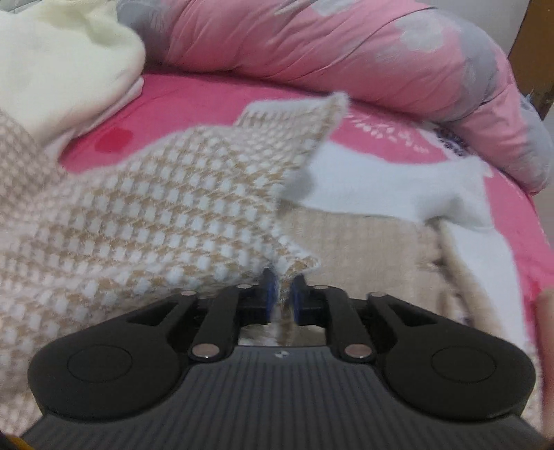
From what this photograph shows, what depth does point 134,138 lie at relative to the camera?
0.233 m

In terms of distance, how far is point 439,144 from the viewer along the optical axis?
42.0 cm

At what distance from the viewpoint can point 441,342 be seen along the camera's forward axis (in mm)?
53

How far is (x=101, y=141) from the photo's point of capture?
22.1cm

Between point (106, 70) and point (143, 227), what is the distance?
27.9 centimetres

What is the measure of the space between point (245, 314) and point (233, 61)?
406 millimetres

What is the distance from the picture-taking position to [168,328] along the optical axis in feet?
0.207

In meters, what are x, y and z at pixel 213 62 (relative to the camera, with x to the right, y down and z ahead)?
(-0.108, -0.261, 0.360)

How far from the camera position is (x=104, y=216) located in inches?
4.18

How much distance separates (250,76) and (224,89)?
8.0 centimetres

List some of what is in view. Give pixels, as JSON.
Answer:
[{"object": "cream-coloured cloth", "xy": [59, 62]}]

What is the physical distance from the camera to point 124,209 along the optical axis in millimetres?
112

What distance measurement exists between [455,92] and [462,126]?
0.114 meters

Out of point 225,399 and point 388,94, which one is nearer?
point 225,399

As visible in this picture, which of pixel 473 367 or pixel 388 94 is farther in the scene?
pixel 388 94

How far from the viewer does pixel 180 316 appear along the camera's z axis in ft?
0.235

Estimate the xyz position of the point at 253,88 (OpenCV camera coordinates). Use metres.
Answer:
(-0.039, -0.201, 0.356)

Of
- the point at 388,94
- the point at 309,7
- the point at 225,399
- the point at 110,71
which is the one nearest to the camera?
the point at 225,399
